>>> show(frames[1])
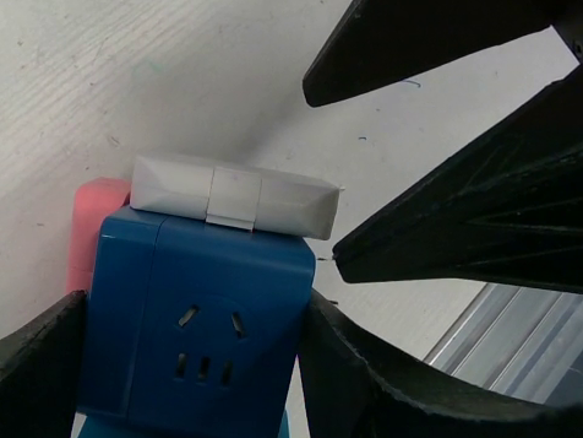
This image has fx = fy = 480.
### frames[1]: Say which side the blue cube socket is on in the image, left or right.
left

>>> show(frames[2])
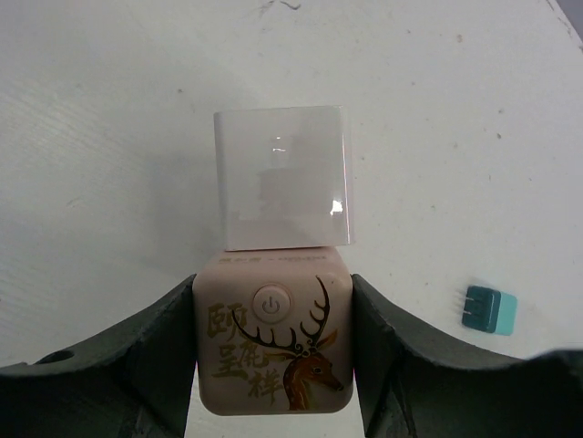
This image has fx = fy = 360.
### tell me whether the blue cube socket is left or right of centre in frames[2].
right

